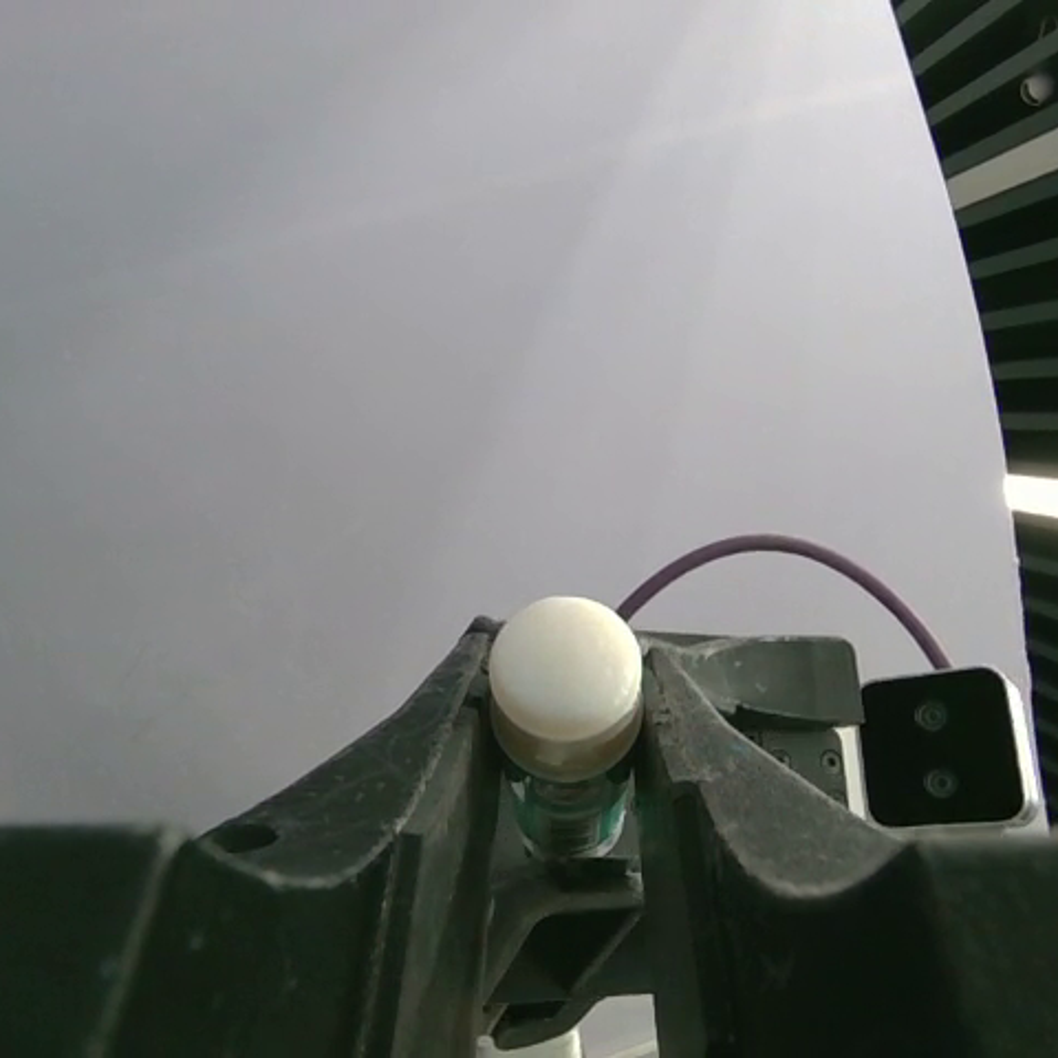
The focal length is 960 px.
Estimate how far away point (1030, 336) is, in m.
2.711
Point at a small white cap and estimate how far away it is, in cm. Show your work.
Location: (567, 651)
Edges: (566, 598), (566, 781)
Size in pixels = 781 − 598 = 183 px
Real size ≈ 2.2 cm
Depth = focal length × real size ÷ size in pixels = 960 × 2.2 ÷ 183 = 11.5 cm
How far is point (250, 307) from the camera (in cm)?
75.1
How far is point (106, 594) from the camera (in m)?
0.766
